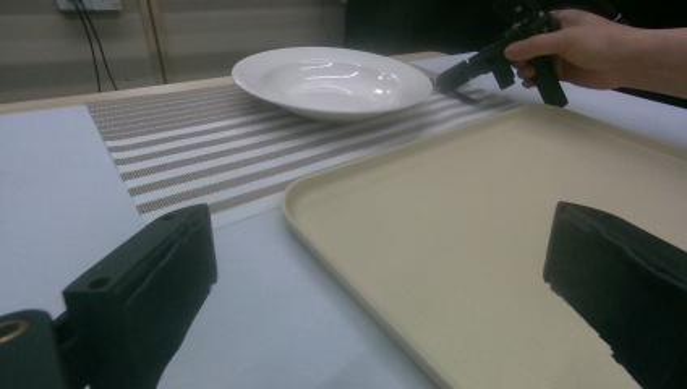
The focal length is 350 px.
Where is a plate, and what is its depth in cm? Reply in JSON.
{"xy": [332, 85], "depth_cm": 43.0}
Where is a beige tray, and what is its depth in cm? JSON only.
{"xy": [420, 221], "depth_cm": 23.4}
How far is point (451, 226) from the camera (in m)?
0.23
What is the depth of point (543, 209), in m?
0.26
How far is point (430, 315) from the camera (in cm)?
17.3
